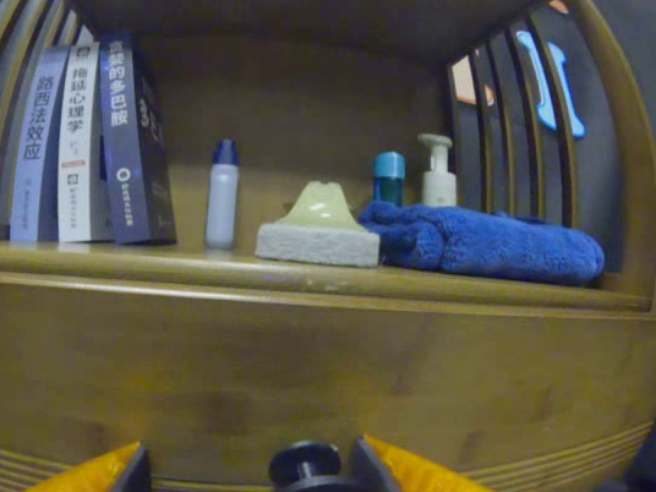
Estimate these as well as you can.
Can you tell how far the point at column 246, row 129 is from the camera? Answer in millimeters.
525 mm
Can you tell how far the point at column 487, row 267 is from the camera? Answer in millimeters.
261 mm
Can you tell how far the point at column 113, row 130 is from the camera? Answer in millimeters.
331 mm
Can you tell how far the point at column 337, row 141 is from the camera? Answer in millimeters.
553 mm
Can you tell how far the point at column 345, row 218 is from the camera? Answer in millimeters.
244 mm
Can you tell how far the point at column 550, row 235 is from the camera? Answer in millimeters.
275 mm
